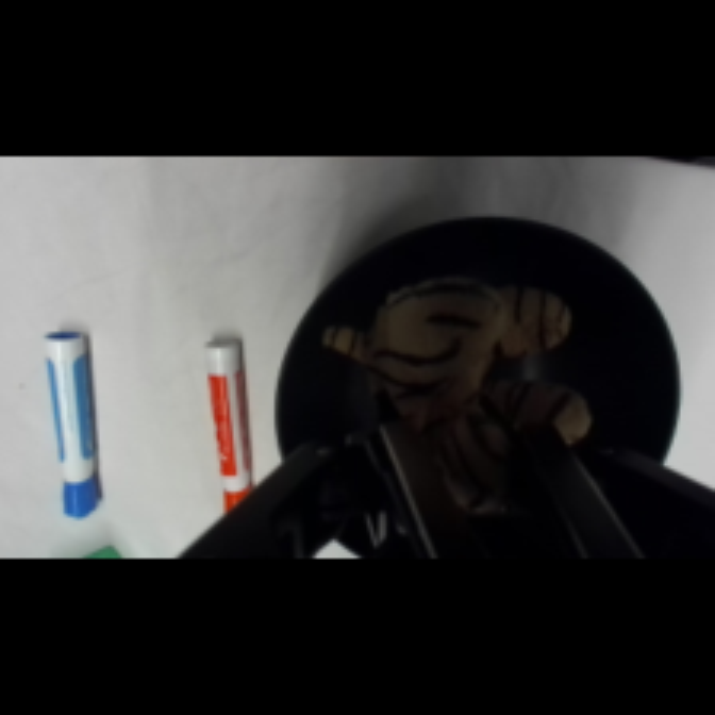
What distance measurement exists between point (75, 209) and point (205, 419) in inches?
5.31

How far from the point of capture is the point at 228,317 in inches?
8.65

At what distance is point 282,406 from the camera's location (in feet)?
0.554

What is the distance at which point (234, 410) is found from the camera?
0.223m

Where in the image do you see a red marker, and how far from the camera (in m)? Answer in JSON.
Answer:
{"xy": [228, 419], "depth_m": 0.221}

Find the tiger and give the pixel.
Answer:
(454, 368)

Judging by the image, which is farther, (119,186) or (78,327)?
(78,327)

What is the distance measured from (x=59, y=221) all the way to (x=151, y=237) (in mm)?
50

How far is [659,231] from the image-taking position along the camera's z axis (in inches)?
7.80

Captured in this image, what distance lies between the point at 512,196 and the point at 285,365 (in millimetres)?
143

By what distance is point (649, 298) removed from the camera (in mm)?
158

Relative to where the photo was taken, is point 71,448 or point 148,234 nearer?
point 148,234

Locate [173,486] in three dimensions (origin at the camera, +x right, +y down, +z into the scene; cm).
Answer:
(-12.1, 8.2, 25.2)

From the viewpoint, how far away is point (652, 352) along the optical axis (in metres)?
0.169

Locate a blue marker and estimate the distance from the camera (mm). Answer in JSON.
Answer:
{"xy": [71, 419], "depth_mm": 227}

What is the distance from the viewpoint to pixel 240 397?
0.743ft

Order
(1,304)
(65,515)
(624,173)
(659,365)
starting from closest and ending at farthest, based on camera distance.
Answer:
(659,365) < (624,173) < (1,304) < (65,515)

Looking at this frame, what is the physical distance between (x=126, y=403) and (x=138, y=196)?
121 millimetres

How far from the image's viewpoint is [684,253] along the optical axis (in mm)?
201

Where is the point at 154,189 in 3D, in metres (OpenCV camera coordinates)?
(-0.107, -0.091, 0.202)

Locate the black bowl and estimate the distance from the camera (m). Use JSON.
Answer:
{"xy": [320, 343], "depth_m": 0.176}
